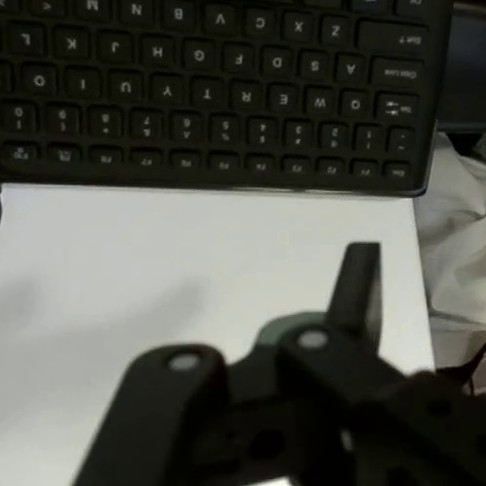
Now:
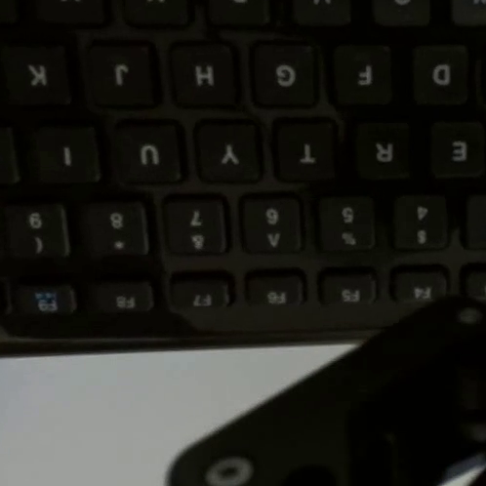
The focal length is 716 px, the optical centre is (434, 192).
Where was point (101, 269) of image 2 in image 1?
[94, 142]
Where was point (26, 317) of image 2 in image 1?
[52, 163]
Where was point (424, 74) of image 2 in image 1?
[268, 61]
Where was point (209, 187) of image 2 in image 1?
[155, 105]
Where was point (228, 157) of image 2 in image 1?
[167, 92]
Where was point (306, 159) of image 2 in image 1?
[206, 96]
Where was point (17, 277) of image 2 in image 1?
[49, 142]
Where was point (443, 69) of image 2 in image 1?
[278, 60]
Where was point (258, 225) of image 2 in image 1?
[179, 126]
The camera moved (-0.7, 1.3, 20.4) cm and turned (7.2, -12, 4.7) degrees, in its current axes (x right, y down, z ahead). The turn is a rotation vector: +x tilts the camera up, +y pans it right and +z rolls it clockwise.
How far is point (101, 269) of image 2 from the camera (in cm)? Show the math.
Same point in image 1: (94, 142)
Lens distortion: small
Without the rotation = (94, 142) rotated by (-7.2, 12, -4.7) degrees = (264, 253)
Disparity in x = 264 − 101 = 163 px
Pixels from centre = 264 − 434 = -170 px
Depth = (focal length × move right − pixels from centre × move ahead) / disparity = (716 × (-0.7) − (-170) × 20.4) / 163 = (-501.2 − (-3468)) / 163 = 2966.8 / 163 = 18.2 cm
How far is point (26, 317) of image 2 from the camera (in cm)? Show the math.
Same point in image 1: (52, 163)
Lens distortion: small
Without the rotation = (52, 163) rotated by (-7.2, 12, -4.7) degrees = (229, 275)
Disparity in x = 229 − 26 = 203 px
Pixels from centre = 229 − 434 = -205 px
Depth = (focal length × move right − pixels from centre × move ahead) / disparity = (716 × (-0.7) − (-205) × 20.4) / 203 = (-501.2 − (-4182)) / 203 = 3680.8 / 203 = 18.1 cm
